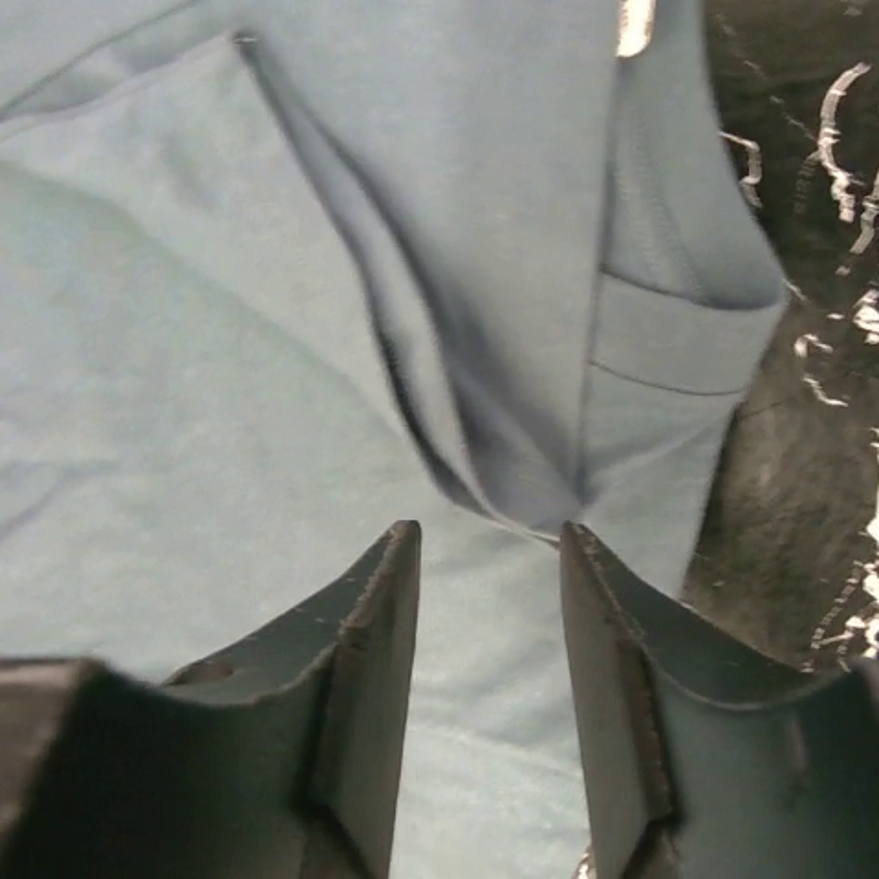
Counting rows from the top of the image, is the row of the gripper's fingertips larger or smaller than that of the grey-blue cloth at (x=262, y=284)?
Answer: larger
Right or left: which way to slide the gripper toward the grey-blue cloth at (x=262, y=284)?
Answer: left
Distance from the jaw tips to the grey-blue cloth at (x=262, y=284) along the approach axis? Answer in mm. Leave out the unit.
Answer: 113
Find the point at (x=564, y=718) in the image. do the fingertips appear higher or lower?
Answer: higher
